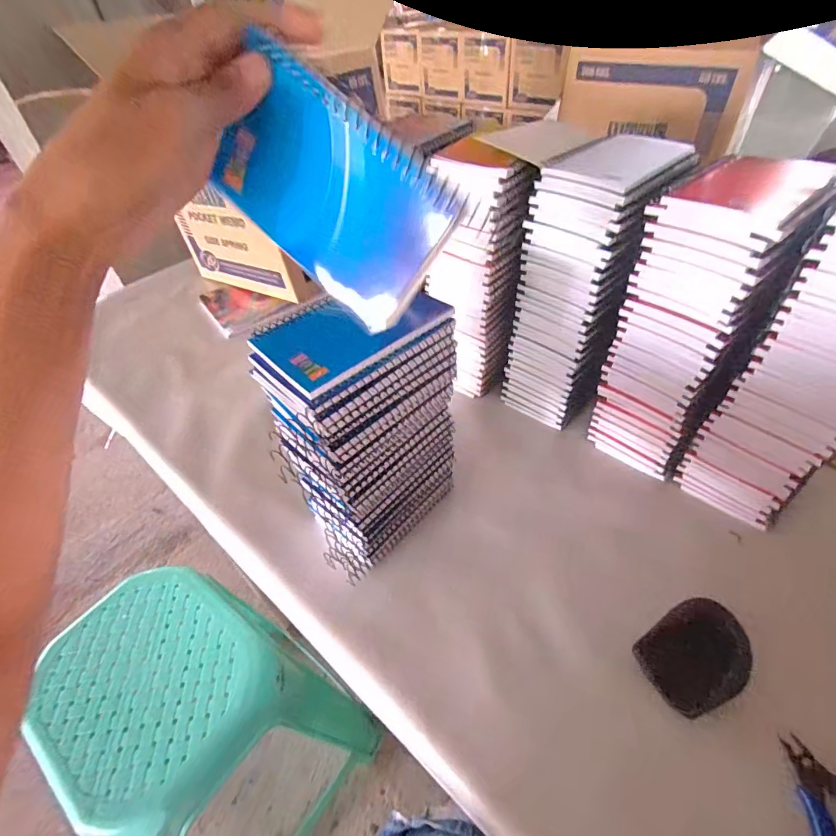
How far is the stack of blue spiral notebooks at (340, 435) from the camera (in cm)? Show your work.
Edges: (352, 313), (352, 579)
Physical size ≈ 24.2 cm
Size in the image = 579 − 313 = 266 px
Focal length ≈ 450 px
Depth = focal length × physical size / size in the image = 450 × 24.2 / 266 = 40.9 cm
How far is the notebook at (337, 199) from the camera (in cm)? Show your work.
Edges: (242, 40), (453, 230)
Physical size ≈ 14.9 cm
Size in the image = √((453 − 242)² + (230 − 40)²) = 284 px
Depth = focal length × physical size / size in the image = 450 × 14.9 / 284 = 23.6 cm
